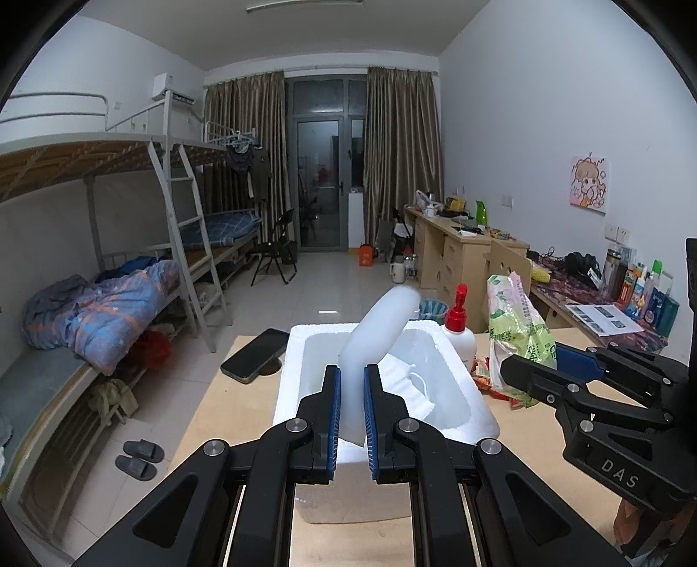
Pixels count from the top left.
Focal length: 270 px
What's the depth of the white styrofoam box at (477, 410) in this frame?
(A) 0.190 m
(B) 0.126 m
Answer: A
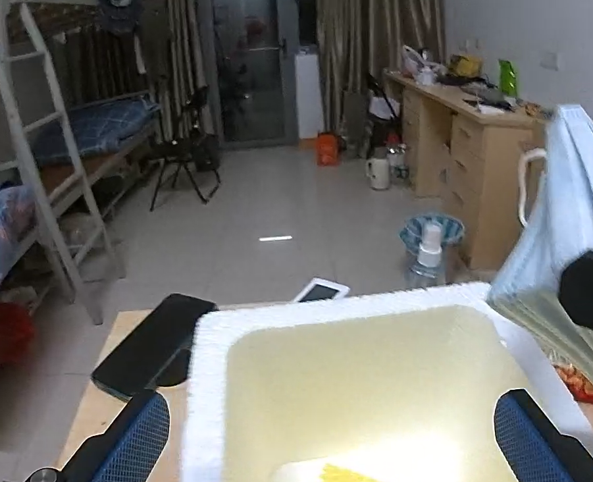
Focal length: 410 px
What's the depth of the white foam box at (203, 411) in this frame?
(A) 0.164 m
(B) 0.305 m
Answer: A
